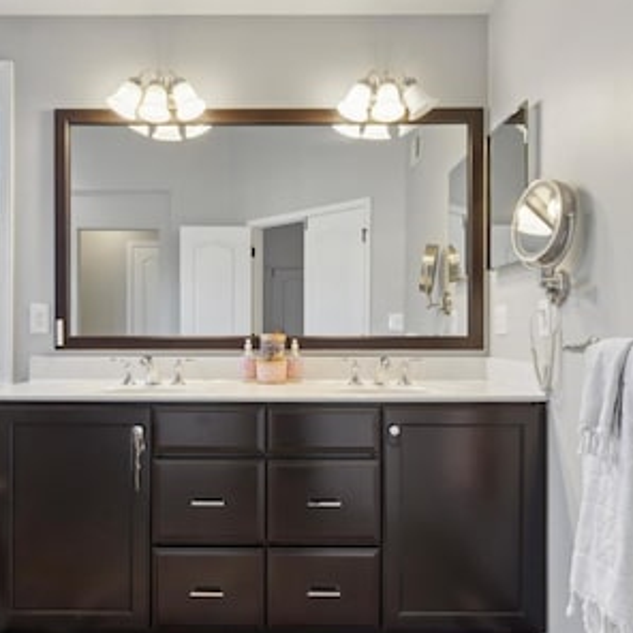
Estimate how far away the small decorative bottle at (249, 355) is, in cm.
266.2
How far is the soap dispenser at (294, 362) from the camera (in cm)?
265.4
